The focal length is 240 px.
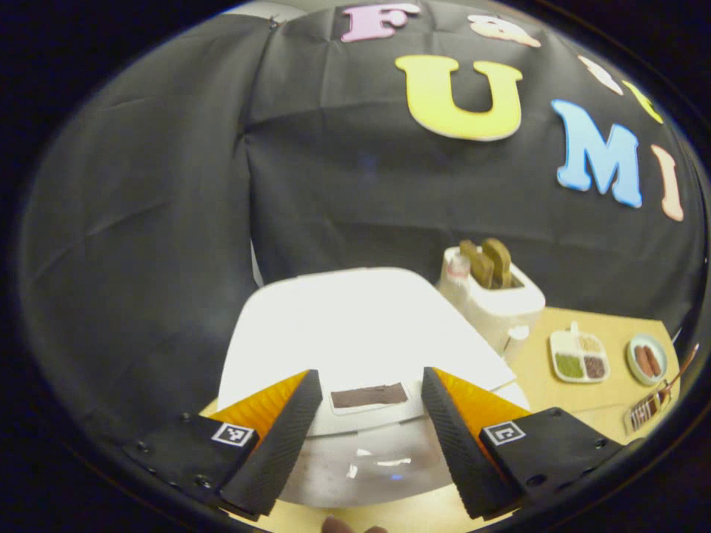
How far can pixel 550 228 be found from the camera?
0.42 meters

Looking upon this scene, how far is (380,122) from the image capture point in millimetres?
462

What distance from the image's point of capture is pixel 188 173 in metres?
0.52

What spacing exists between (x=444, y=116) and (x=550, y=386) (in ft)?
2.16

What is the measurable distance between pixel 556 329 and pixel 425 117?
649 mm

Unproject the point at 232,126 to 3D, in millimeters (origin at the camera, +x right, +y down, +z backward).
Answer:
(-418, -525, -573)

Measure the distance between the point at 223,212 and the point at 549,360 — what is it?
985 millimetres

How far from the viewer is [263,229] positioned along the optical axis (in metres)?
0.75

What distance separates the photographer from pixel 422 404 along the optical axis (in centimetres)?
13.6

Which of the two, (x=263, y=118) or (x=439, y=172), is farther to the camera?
(x=263, y=118)

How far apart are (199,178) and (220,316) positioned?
522mm

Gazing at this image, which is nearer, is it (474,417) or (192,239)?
(474,417)

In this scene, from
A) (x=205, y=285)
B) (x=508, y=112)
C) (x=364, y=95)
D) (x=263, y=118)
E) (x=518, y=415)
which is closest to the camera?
(x=518, y=415)

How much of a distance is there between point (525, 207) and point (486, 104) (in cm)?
28.5

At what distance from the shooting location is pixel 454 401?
0.10m

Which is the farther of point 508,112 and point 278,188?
point 278,188

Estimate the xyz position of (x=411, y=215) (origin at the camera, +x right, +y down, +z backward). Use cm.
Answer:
(13.8, -14.6, -56.4)

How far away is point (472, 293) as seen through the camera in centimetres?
34.1

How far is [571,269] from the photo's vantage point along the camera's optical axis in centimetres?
44.2

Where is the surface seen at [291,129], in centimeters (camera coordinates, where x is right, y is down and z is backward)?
(-18.8, -43.9, -54.7)

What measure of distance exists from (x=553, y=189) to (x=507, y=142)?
164mm

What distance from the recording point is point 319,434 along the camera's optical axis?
120 mm

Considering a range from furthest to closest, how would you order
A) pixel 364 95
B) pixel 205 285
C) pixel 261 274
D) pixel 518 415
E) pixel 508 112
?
pixel 261 274 > pixel 205 285 > pixel 364 95 > pixel 508 112 > pixel 518 415
